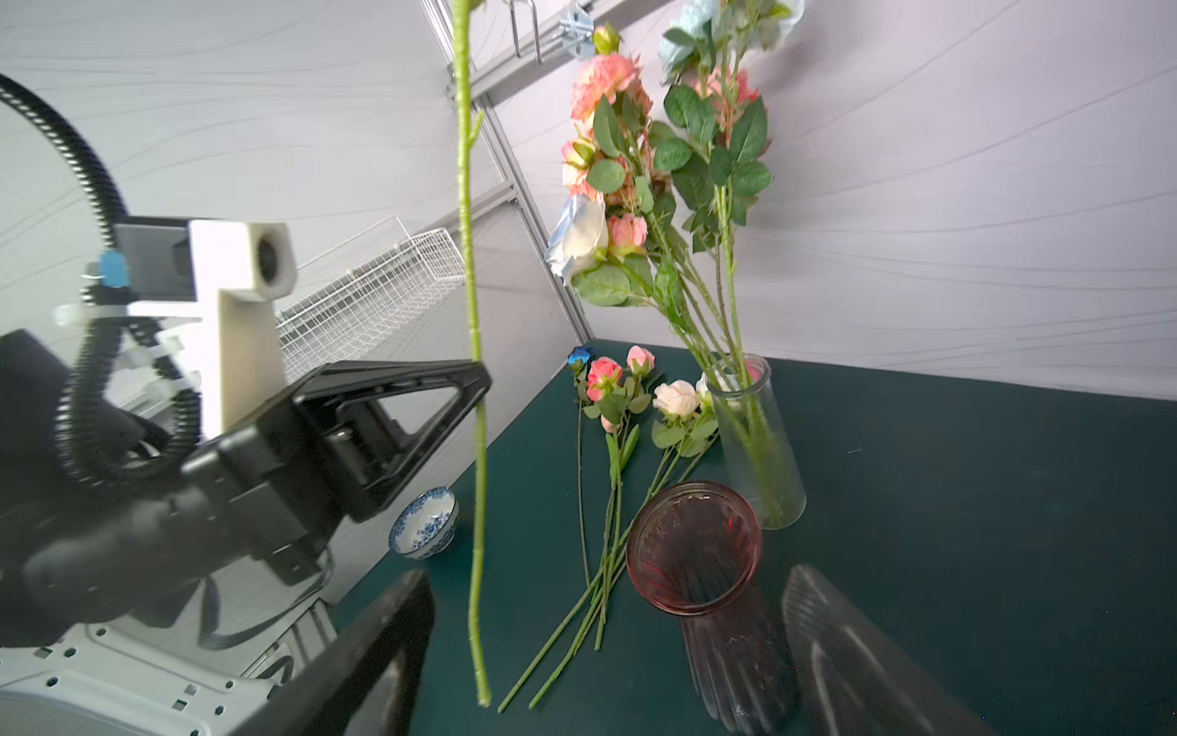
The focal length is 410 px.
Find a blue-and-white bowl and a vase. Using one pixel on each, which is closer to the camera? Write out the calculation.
Blue-and-white bowl: pixel (423, 530), depth ≈ 70.3 cm
Vase: pixel (758, 453), depth ≈ 47.1 cm
Depths: 47.1 < 70.3
Answer: vase
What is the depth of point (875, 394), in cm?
61.3
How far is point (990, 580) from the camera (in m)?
0.40
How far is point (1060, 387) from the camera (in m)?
0.51
